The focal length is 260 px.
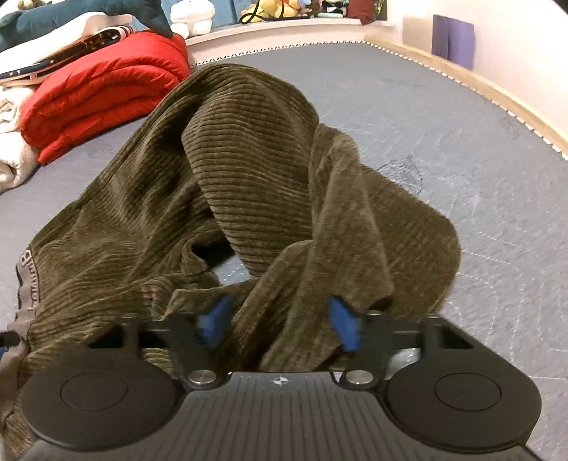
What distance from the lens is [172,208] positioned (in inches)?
10.50

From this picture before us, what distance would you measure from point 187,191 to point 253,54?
3.462 feet

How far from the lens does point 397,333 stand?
0.079 meters

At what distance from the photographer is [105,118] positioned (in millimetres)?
605

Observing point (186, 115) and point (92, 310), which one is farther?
point (186, 115)

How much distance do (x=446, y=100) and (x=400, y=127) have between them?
0.254 m

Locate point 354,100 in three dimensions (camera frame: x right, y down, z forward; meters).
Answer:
(0.155, -0.299, 0.510)

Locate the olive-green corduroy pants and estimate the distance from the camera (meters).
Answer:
[249,170], 0.226 meters

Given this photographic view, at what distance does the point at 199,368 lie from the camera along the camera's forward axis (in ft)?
0.197

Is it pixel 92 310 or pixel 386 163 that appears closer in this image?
pixel 92 310

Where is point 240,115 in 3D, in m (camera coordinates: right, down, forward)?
(-0.041, -0.117, 0.232)

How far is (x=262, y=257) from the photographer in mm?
222

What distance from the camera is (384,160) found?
1.171 ft

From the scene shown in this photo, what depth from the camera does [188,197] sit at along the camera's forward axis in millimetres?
274

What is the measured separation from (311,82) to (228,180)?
21.56 inches

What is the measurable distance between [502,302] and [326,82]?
643mm

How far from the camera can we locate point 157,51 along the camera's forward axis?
550 millimetres

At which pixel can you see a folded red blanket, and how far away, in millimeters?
(103, 92), 535 millimeters
